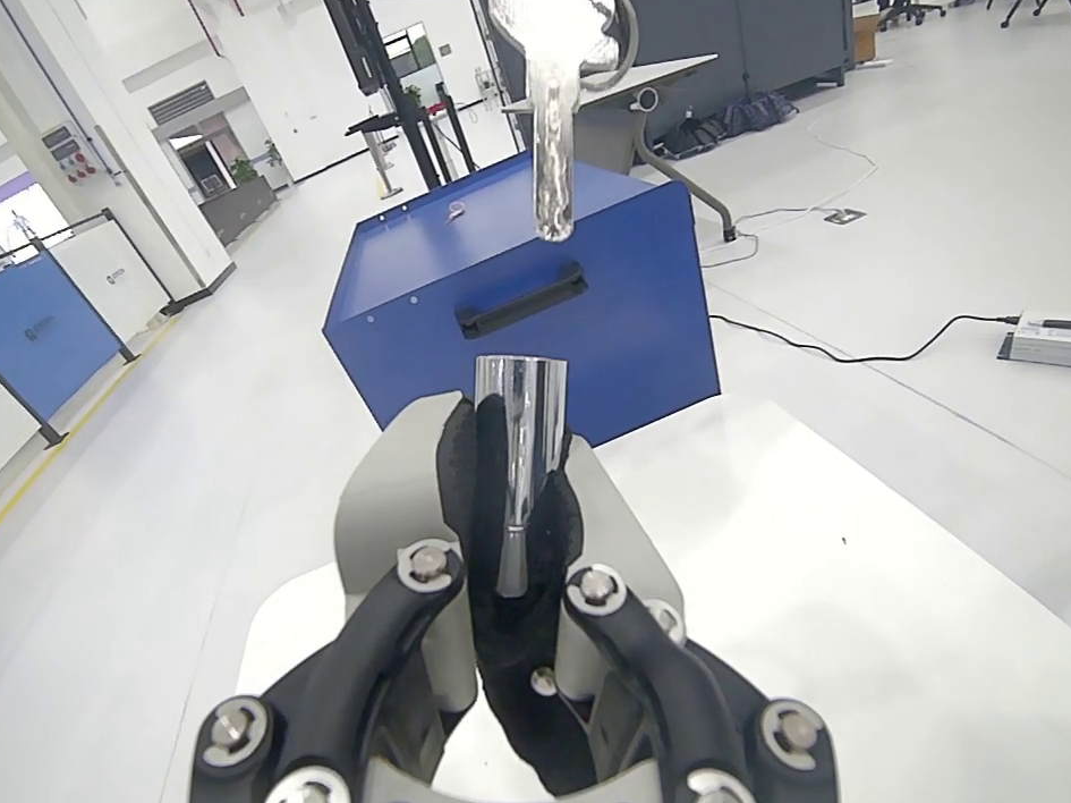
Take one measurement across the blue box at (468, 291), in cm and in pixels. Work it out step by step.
Actual size ≈ 46.8 cm
Opposite edges: (338, 280), (706, 312)
Apparent size = sqrt((706 - 338)^2 + (312 - 280)^2) = 369 px
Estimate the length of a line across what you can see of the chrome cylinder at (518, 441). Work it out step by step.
Actual size ≈ 4.8 cm
Opposite edges: (513, 597), (522, 357)
Apparent size = sqrt((522 - 513)^2 + (597 - 357)^2) = 240 px
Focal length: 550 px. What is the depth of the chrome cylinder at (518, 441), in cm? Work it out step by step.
Distance = focal length * actual size / apparent size = 550 * 4.8 / 240 = 11.0 cm
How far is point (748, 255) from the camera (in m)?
2.279
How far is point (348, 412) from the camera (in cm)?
235.0
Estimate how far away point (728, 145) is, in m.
3.688
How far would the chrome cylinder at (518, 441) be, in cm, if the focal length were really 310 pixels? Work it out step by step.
Distance = focal length * actual size / apparent size = 310 * 4.8 / 240 = 6.2 cm
